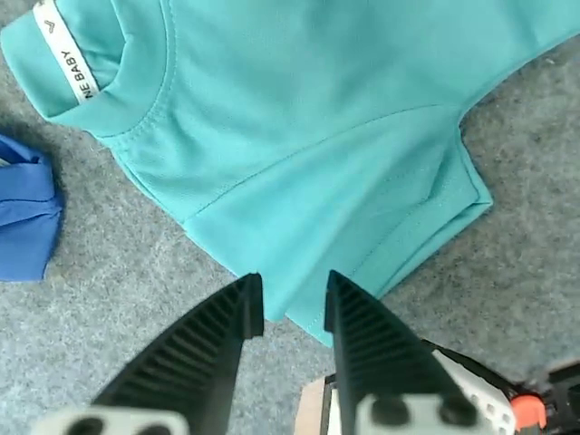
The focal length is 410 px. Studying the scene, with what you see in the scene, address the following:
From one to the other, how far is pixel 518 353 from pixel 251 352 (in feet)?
0.485

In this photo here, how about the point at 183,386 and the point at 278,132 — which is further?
the point at 278,132

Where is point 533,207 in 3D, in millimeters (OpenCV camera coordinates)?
(121, -6, 203)

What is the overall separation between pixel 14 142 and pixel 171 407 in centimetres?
17.2

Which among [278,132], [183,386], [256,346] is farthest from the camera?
[256,346]

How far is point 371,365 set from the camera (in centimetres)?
9.0

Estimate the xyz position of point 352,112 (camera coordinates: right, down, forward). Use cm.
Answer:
(2.9, -4.9, 18.9)

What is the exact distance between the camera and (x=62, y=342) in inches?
9.41

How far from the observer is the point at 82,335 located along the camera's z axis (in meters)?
0.237

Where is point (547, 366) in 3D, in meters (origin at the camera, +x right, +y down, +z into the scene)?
(0.144, 0.082, 0.227)

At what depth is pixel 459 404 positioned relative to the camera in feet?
0.251

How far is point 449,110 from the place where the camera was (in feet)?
0.622

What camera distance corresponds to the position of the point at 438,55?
184 millimetres

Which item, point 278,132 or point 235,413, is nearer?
point 278,132

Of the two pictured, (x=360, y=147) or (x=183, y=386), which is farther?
(x=360, y=147)

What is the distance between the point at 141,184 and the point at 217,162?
0.131 ft

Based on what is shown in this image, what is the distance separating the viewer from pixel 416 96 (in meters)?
0.189

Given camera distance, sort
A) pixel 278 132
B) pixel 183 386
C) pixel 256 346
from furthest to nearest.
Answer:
pixel 256 346, pixel 278 132, pixel 183 386

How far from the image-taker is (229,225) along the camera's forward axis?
20.4cm

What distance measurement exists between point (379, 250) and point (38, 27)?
18.0 cm

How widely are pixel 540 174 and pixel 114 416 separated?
0.675ft

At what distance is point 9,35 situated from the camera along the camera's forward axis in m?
0.166

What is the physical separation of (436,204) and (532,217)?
49mm
